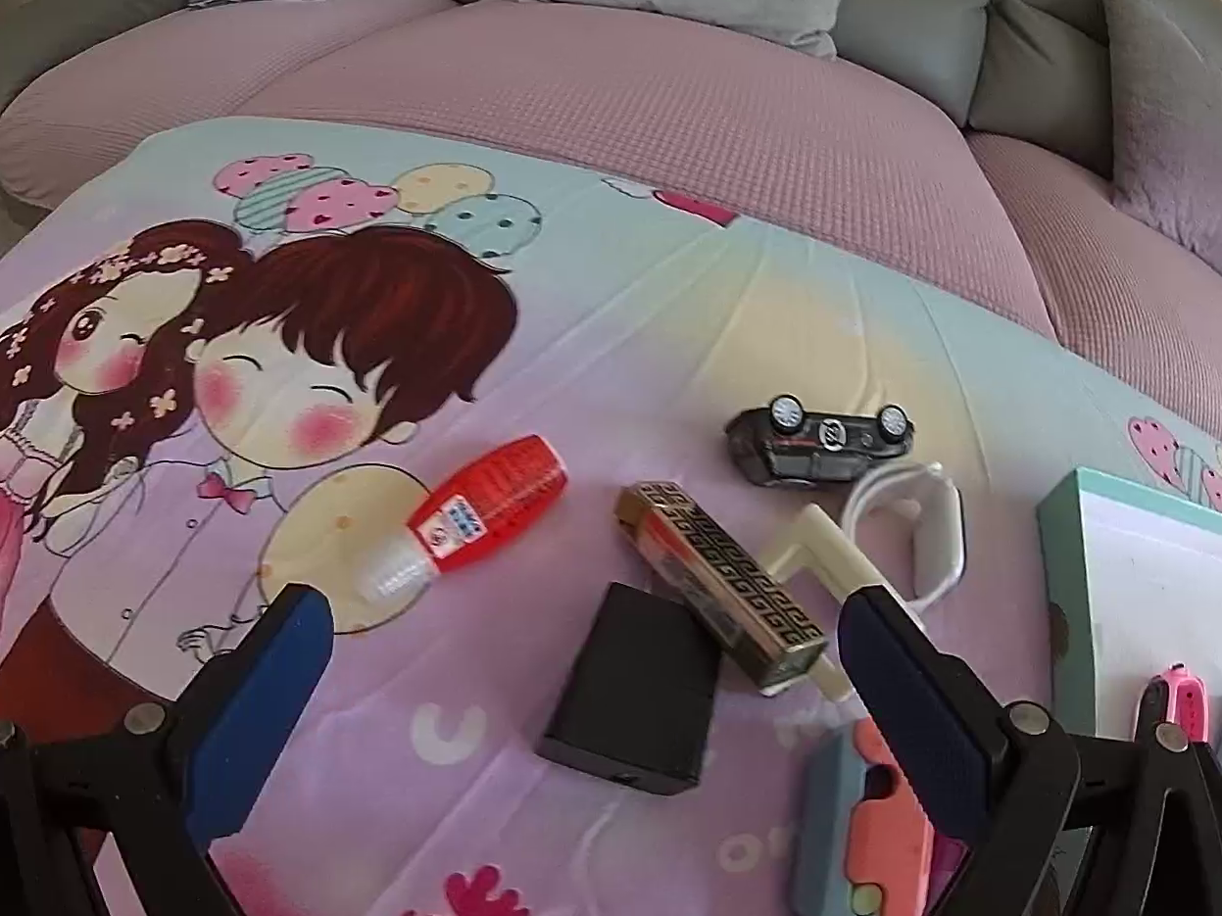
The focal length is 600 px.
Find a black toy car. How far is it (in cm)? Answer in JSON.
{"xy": [819, 436], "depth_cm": 19.9}
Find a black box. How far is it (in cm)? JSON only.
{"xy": [634, 691], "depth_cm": 14.6}
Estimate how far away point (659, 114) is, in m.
0.42
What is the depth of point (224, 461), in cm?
20.4
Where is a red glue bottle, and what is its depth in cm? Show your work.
Position in the image: (485, 510)
Edges: (361, 593), (557, 453)
Apparent size = sqrt((557 - 361)^2 + (593 - 453)^2) = 241 px
Actual size ≈ 7.7 cm
Distance from the camera = focal length * actual size / apparent size = 600 * 7.7 / 241 = 19.2 cm
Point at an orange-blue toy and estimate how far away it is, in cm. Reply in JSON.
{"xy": [867, 834], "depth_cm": 12.6}
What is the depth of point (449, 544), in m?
0.18
